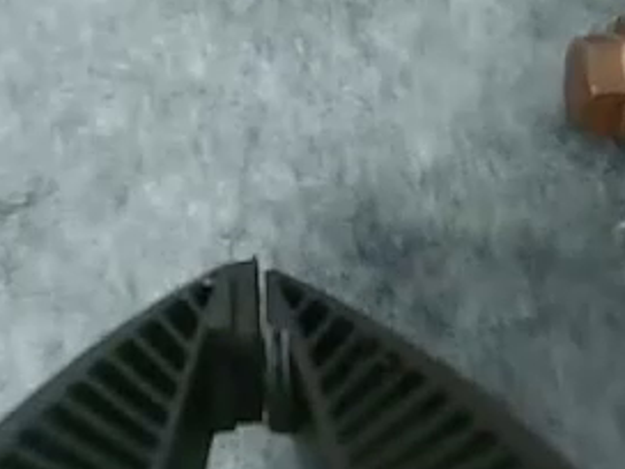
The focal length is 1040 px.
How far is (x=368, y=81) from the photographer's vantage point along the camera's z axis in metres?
0.17

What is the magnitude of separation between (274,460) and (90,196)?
0.170 ft

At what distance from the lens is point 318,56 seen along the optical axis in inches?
6.84

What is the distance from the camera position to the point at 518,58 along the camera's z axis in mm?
170

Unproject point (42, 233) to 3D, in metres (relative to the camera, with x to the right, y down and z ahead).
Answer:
(-0.044, 0.000, 0.171)

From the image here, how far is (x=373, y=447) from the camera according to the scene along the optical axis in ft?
0.33

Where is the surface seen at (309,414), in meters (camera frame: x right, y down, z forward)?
(0.000, 0.018, 0.107)

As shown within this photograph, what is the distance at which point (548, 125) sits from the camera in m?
0.17

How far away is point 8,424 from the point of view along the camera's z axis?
0.10 m

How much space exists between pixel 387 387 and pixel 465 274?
0.190 feet

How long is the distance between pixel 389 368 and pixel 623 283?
63 millimetres

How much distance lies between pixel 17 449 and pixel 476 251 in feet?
0.28

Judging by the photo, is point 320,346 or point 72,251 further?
point 72,251

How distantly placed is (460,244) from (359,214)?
17 millimetres

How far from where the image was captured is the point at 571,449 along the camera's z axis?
0.16 metres

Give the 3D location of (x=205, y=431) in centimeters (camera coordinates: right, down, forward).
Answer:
(-1.2, 2.1, 11.7)

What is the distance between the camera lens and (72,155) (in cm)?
17.3

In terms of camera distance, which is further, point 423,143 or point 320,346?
point 423,143

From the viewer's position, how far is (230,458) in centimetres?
15.9

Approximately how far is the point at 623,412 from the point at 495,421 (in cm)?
6.3
